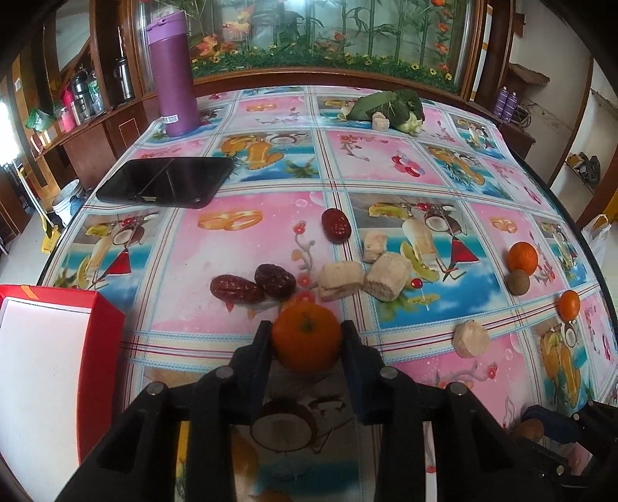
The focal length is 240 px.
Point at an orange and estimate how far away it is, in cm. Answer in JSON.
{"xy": [308, 337], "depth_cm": 9.7}
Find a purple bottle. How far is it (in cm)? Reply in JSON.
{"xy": [179, 93], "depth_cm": 24.9}
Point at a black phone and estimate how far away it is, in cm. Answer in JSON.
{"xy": [177, 182], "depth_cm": 20.0}
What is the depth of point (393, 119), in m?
0.304
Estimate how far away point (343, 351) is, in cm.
10.0
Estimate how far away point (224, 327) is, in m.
0.132
